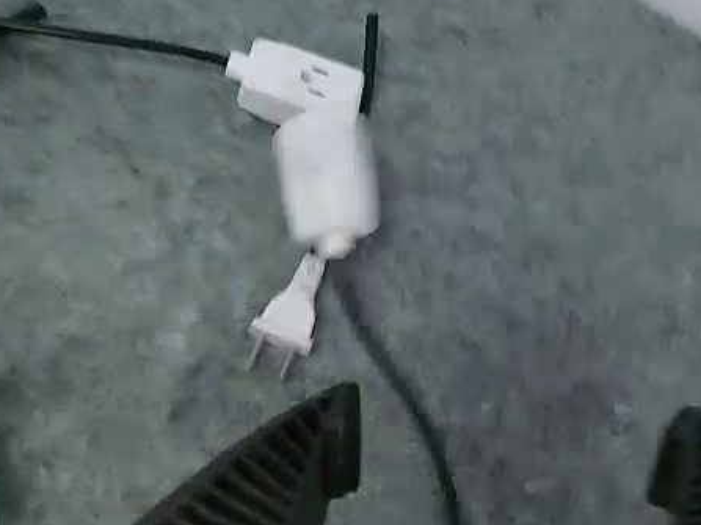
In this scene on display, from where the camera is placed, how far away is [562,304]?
321 mm

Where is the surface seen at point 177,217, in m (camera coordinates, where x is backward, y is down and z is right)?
(-0.286, -0.018, -0.067)

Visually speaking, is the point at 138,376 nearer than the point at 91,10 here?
Yes

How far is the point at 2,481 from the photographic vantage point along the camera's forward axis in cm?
23.4

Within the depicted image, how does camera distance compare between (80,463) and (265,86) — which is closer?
(80,463)

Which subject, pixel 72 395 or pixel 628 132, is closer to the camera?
pixel 72 395

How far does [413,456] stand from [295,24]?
209 millimetres

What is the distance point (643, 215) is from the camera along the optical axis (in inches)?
14.21

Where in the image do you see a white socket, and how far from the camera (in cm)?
[295,77], 30.6 cm

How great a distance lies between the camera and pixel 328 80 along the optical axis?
31.1cm

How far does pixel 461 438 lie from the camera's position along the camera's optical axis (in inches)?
11.02

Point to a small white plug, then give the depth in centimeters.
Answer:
[279, 326], 27.1 centimeters

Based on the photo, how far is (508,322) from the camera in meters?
0.309

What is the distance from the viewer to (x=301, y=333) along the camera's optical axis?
0.889 feet

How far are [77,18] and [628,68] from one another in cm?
29.3

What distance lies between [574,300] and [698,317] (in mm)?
73

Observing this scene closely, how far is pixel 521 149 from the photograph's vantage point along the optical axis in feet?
1.163

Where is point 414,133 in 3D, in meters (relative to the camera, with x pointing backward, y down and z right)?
(-0.339, -0.062, 0.031)

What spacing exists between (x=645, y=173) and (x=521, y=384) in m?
0.154
